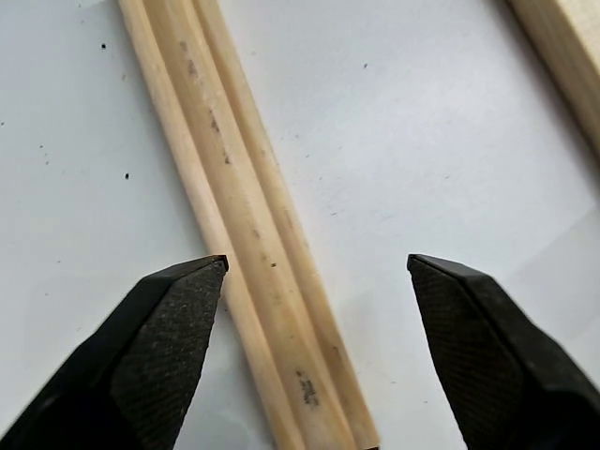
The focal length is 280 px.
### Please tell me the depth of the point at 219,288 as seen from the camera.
Depth: 0.092 metres.

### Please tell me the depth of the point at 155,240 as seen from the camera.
Depth: 0.119 metres.

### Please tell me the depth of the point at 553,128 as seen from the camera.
Depth: 0.128 metres.

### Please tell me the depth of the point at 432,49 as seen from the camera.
Depth: 0.127 metres.

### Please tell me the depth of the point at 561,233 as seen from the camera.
Depth: 0.127 metres.

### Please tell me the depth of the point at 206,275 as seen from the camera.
Depth: 0.084 metres.

